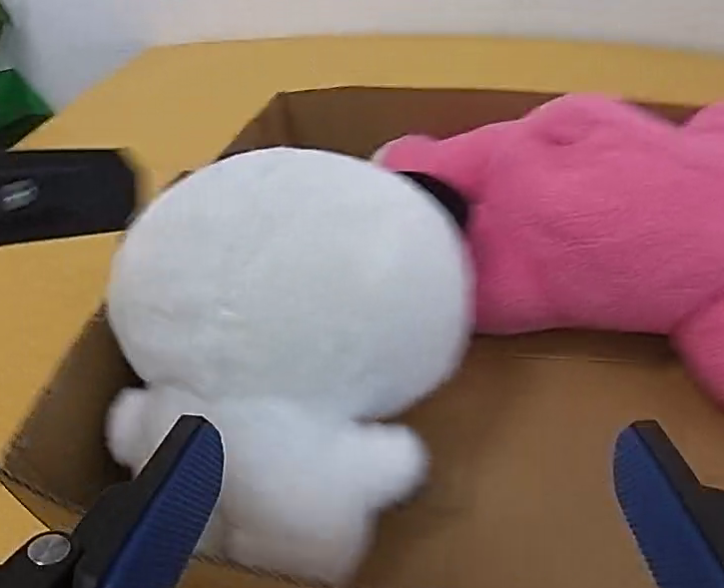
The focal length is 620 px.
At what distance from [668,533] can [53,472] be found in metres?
0.24

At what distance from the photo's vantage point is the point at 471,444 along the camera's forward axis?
0.29 m

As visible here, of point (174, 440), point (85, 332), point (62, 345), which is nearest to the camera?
point (174, 440)

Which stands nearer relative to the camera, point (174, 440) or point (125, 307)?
point (174, 440)

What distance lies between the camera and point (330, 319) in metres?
0.23

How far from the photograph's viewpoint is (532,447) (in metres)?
0.28

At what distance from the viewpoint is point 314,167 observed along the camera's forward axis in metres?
0.25

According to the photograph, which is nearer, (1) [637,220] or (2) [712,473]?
(2) [712,473]

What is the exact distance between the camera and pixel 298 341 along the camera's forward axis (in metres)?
0.23

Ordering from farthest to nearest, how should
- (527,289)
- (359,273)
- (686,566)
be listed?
(527,289) → (359,273) → (686,566)

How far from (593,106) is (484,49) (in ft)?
1.55

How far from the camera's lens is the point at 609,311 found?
0.31m

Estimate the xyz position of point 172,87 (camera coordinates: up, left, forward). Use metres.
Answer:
(0.269, 0.256, 0.755)

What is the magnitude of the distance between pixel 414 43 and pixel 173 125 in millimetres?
341

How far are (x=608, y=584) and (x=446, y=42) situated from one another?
714mm

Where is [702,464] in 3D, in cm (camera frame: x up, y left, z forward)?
(-8.5, -16.1, 25.5)

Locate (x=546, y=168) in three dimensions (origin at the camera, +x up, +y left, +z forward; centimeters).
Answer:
(6.4, -9.4, 30.1)

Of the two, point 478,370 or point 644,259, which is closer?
point 644,259

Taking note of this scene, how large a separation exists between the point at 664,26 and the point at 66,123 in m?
0.81

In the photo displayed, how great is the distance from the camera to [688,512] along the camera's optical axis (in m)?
0.08

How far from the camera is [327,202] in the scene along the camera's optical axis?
24.3cm

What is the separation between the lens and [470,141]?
370 millimetres
